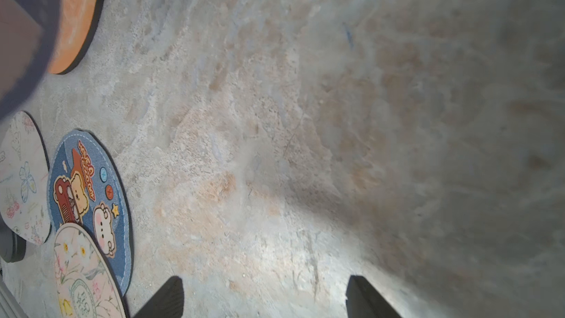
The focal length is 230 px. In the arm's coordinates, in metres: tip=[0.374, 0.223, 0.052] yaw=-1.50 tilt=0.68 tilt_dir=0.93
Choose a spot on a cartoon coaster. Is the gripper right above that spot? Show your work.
Cartoon coaster: pixel (86, 196)
Going straight down, the gripper lands at: (302, 247)
Gap right in the image ≈ -0.250 m
Gap up in the image ≈ -0.004 m
Image right, in the arm's axes = (cos(yaw), sin(yaw)) = (cos(-1.50), sin(-1.50)) = (0.071, -0.997)
Image up, in the arm's axes = (-sin(yaw), cos(yaw)) = (0.997, 0.071)
Move = gap right · image right + gap up · image up = -0.250 · (0.071, -0.997) + (-0.004) · (0.997, 0.071) = (-0.022, 0.249) m
Goal = tip + move = (0.374, 0.223) + (-0.022, 0.249) = (0.352, 0.472) m
Length of the move = √((-0.022)² + 0.249²) = 0.250 m
Lined up (within 0.02 m)? 0.250 ≥ 0.02, so no
